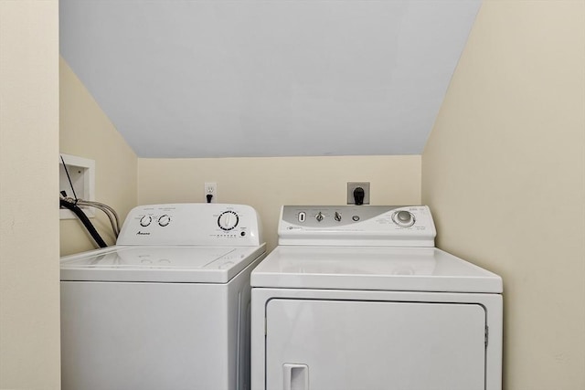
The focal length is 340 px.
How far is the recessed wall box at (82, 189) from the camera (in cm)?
139.0
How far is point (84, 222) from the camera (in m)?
1.35
